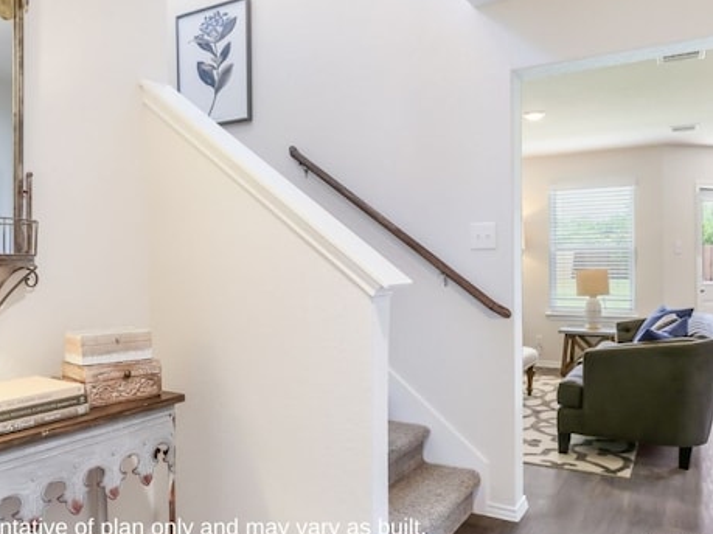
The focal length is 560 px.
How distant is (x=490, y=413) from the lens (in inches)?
105

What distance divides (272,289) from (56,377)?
66 centimetres

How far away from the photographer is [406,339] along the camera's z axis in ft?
9.42

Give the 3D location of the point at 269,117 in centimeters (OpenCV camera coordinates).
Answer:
(-50, -86, 323)

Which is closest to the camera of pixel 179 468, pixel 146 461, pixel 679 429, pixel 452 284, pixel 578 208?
pixel 146 461

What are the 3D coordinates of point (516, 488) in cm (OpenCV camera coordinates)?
(74, 102, 264)

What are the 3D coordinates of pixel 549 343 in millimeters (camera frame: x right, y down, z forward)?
(2158, 864, 6441)

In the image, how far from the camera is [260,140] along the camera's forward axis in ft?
10.7

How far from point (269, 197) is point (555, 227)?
5339mm

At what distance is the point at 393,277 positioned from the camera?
5.29 feet

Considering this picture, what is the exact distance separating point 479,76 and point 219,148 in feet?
4.66

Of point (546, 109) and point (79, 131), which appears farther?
point (546, 109)

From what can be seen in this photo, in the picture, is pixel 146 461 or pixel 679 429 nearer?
pixel 146 461

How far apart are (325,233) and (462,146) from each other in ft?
4.34

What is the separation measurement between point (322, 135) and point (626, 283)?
447 cm

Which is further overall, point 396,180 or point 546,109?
point 546,109

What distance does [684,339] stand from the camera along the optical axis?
343cm

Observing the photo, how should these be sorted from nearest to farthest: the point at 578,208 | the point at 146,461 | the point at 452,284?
the point at 146,461
the point at 452,284
the point at 578,208

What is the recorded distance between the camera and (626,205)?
6169 millimetres

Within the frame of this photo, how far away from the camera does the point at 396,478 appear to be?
2.51 meters

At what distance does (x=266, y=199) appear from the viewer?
1.74 meters

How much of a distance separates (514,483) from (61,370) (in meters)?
2.00

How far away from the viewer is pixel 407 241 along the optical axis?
110 inches
